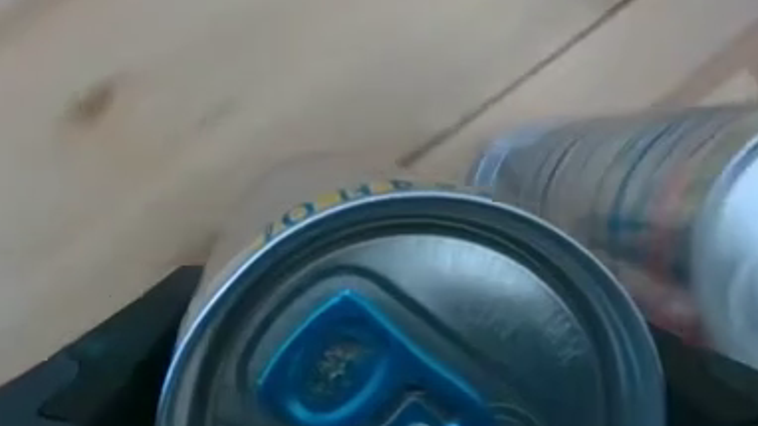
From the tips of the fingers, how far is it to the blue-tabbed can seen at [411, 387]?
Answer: 4.6 cm.
